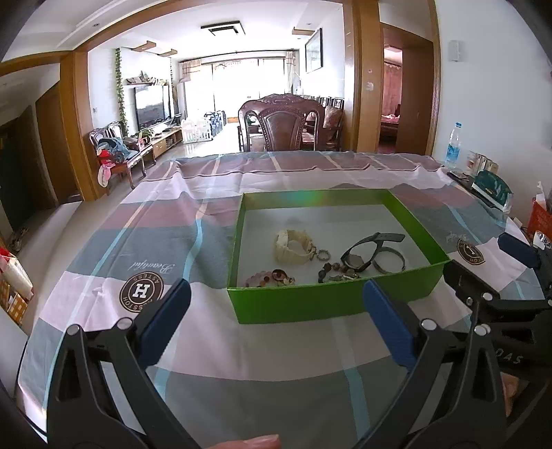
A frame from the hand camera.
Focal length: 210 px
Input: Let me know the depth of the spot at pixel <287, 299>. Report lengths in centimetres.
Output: 20.4 centimetres.
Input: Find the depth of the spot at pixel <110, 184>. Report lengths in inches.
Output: 97.2 inches.
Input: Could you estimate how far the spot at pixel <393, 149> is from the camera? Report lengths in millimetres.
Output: 3497 millimetres.
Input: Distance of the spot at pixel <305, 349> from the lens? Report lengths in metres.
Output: 0.204 metres.
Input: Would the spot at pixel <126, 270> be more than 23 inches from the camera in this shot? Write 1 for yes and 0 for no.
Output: 0
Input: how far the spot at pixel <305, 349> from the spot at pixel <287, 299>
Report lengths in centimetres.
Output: 6.8 centimetres.
